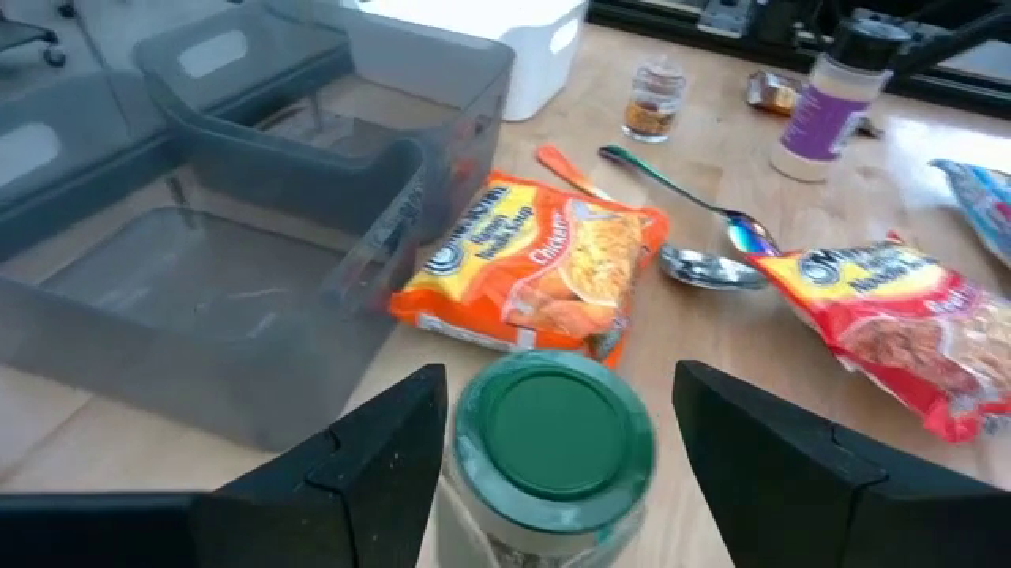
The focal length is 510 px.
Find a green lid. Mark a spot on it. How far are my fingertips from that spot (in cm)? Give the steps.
Where the fingertips would meet: pixel (557, 378), depth: about 11.0 cm
Green lid: pixel (553, 444), depth: about 10.4 cm
Ahead = object depth - fingertip depth = 10.4 - 11.0 = -0.6 cm
Right of the fingertips: about -0.1 cm
Down from the fingertips: about 1.3 cm
Distance = sqrt(ahead^2 + right^2 + down^2) = sqrt((-0.6)^2 + (-0.1)^2 + 1.3^2) = 1.4 cm
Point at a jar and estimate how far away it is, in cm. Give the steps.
Position in the image: (657, 79)
Edge pixels: (644, 140), (665, 57)
Span in the image = sqrt((665 - 644)^2 + (140 - 57)^2) = 86 px
Real span: about 6.6 cm
Depth = focal length * real span / span in the image = 510 * 6.6 / 86 = 39.1 cm
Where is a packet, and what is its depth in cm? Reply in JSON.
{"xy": [522, 286], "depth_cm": 23.4}
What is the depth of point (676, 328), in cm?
28.2
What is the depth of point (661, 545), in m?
0.20
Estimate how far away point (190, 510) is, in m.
0.04
